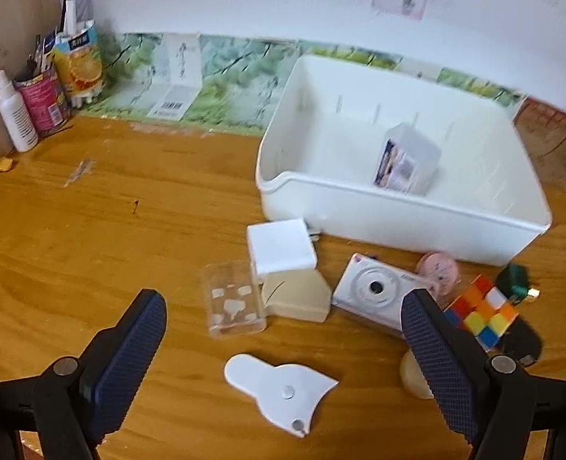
The distance from the camera to the spot at pixel (x=267, y=74) comes out to 48.3 centimeters.
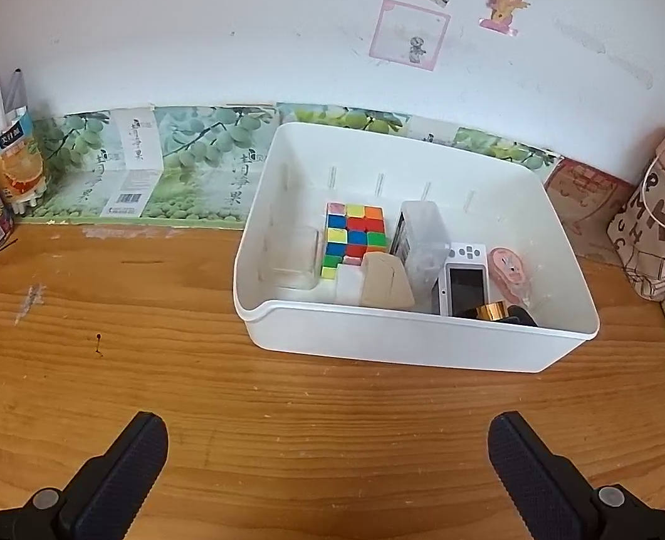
The distance from the camera to the spot at pixel (x=92, y=124) comes out to 40.0 centimeters.
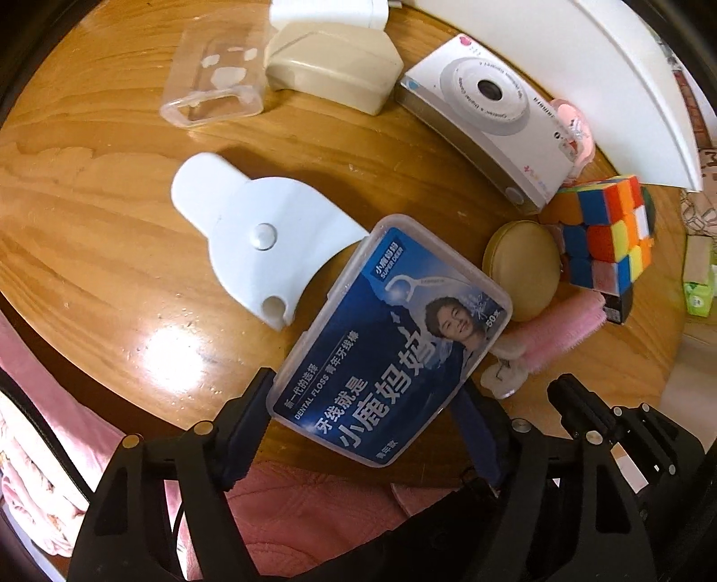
The distance from the camera to the spot at pixel (x=301, y=462) comes out to 13.2 centimeters.
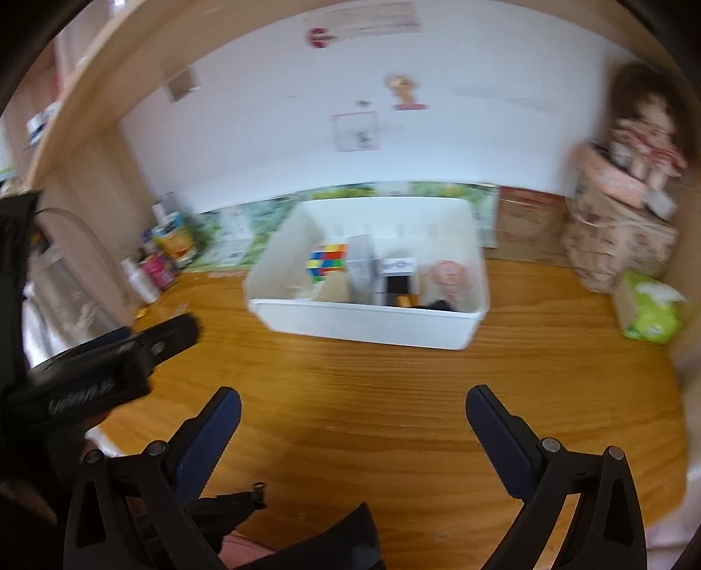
The distance from the camera to the spot at pixel (x=499, y=121) comes out to 29.3 centimeters.
